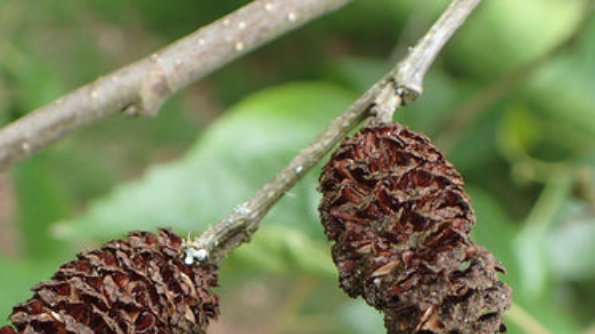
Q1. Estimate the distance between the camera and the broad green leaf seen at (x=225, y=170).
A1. 14.9 cm

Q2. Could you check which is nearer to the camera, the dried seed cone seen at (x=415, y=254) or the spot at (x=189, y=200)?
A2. The dried seed cone seen at (x=415, y=254)

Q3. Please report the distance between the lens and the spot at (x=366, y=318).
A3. 18.8 cm

